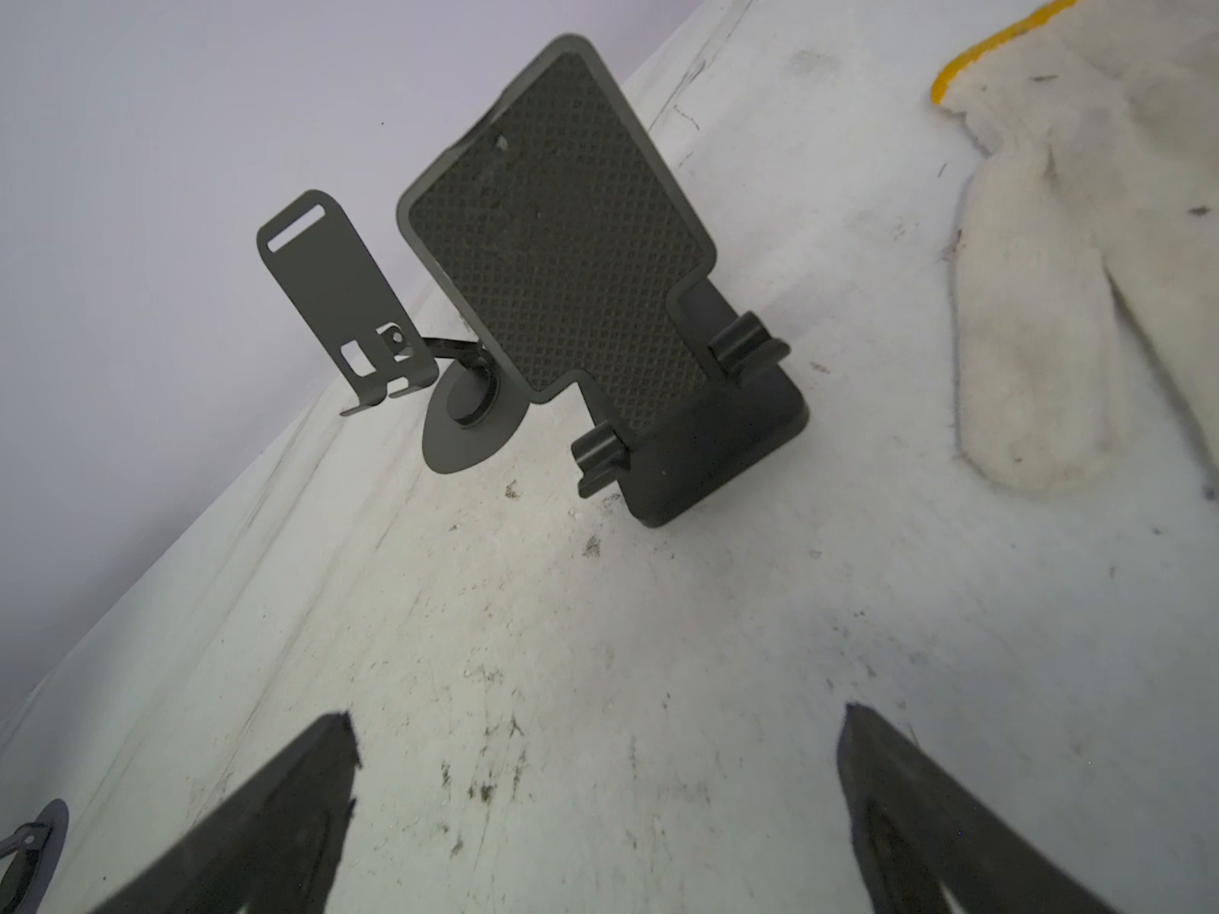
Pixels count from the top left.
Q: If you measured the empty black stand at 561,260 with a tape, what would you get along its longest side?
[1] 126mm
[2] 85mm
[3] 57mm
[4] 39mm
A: 1
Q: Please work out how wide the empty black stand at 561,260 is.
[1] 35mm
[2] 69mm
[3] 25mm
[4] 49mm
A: 2
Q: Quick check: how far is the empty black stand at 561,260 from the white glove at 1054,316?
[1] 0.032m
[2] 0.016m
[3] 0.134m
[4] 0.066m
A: 3
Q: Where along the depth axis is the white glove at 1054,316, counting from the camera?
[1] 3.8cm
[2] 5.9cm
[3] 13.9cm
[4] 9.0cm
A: 3
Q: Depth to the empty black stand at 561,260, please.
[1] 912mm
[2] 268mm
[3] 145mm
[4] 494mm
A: 3
